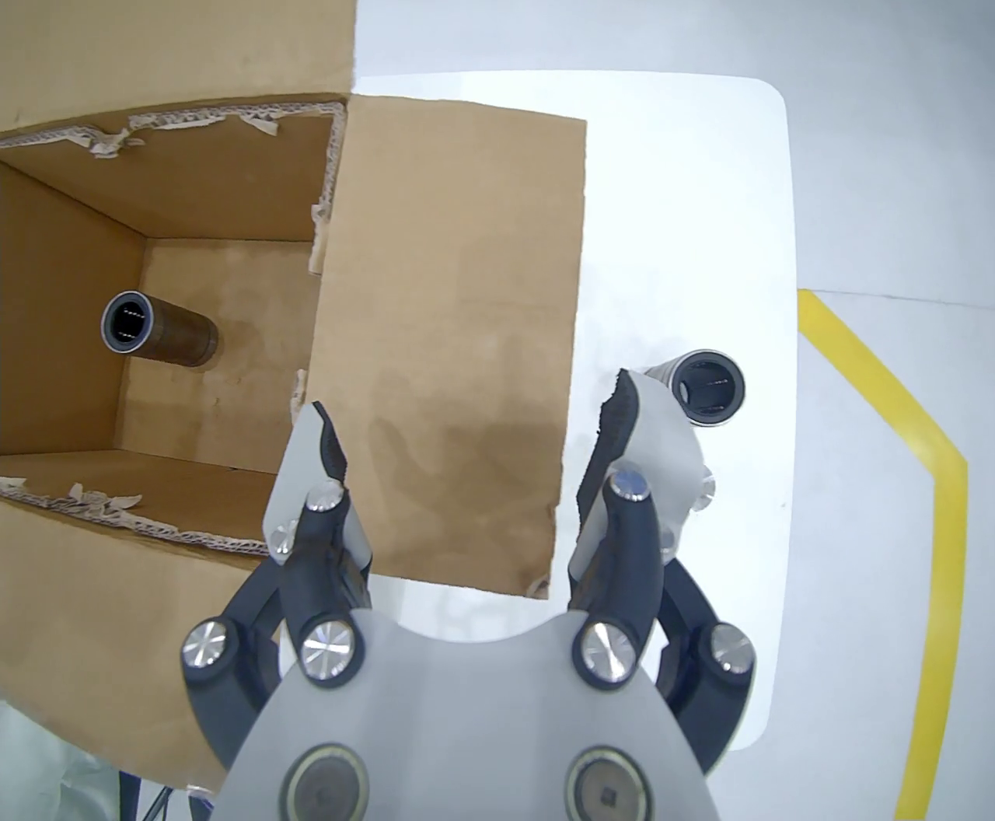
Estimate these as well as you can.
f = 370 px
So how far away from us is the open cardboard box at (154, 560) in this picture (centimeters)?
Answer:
It's about 16.8 centimeters away.
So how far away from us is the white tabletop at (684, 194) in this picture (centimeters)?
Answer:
It's about 31.7 centimeters away.
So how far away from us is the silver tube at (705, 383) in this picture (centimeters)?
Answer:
It's about 26.3 centimeters away.
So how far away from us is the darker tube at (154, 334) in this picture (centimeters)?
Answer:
It's about 27.8 centimeters away.
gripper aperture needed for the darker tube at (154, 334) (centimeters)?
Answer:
Around 4.9 centimeters across.
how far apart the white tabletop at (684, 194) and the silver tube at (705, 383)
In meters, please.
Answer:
roughly 0.180 meters
